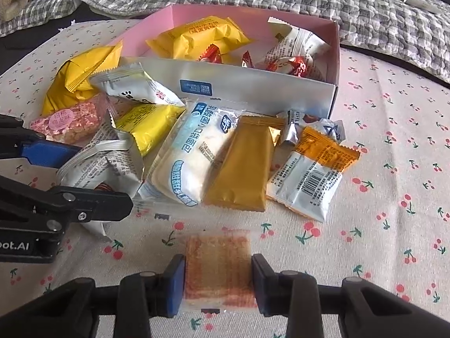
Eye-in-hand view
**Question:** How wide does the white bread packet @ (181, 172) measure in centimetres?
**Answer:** 4.0 cm

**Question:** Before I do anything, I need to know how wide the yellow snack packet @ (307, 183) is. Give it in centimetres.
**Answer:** 4.1 cm

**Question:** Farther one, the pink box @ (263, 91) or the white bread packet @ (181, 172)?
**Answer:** The pink box

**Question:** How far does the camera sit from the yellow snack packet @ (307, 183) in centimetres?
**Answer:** 19.5 cm

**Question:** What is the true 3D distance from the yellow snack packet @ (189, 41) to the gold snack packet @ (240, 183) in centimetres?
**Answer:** 19.7 cm

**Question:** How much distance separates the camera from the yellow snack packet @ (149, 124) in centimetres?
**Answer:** 22.1 cm

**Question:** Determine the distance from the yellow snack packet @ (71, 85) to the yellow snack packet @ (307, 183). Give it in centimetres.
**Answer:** 20.7 cm

